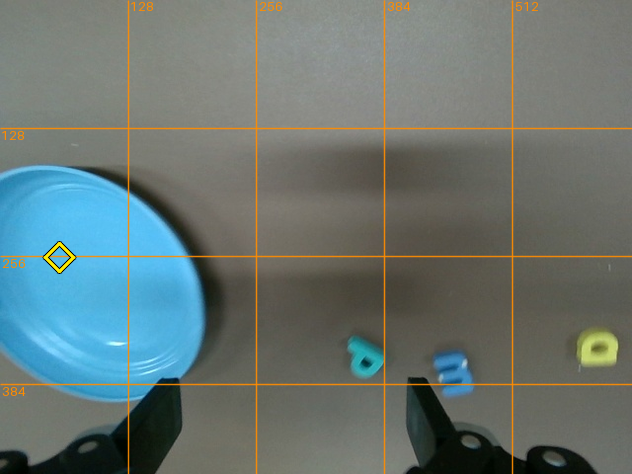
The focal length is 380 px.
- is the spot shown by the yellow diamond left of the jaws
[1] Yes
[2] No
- [1] Yes
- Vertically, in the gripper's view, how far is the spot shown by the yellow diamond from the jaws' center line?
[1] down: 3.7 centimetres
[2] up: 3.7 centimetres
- [2] up: 3.7 centimetres
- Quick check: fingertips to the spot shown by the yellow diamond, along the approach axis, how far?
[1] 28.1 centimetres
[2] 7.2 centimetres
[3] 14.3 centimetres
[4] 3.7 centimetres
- [3] 14.3 centimetres
